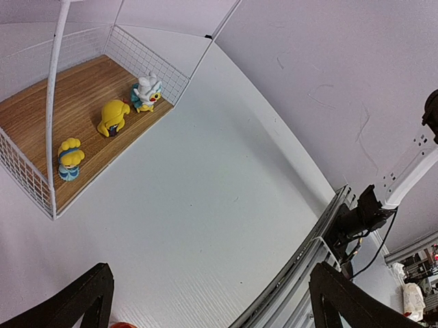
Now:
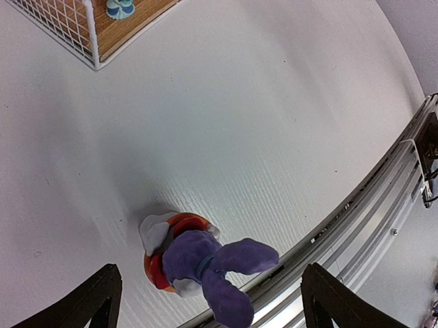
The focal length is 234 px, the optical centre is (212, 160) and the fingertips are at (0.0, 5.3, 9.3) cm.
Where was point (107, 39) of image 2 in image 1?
[61, 198]
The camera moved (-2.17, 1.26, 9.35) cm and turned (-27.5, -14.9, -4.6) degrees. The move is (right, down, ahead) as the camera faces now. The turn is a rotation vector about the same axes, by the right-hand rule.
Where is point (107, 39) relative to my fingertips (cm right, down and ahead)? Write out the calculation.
Match in image 1: (61, 198)
Lens distortion: too large to triangulate
Depth by eye ≈ 16.5 cm
Right of the camera ≈ -8.8 cm
Down from the camera ≈ -10.1 cm
Offset = (right, down, depth) − fingertips = (-8.8, -10.1, 16.5) − (0.0, 5.3, 9.3) = (-8.8, -15.4, 7.2) cm
Would closing now pinch that exact spot? no
